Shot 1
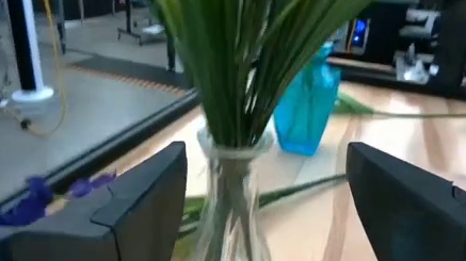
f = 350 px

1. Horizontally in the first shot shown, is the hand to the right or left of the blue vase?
left
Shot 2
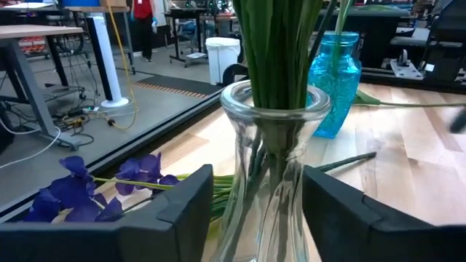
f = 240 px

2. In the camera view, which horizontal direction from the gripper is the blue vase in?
right
